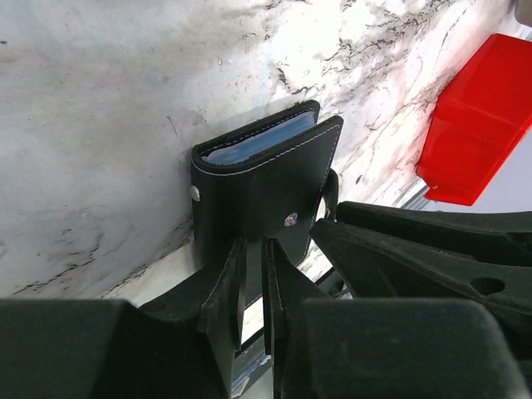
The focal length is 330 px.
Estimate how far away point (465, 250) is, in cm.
13.9
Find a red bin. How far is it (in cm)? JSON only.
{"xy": [483, 112], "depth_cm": 29.5}
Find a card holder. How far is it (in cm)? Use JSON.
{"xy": [259, 176], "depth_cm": 12.3}
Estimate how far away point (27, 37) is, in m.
0.067
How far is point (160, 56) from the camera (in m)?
0.089
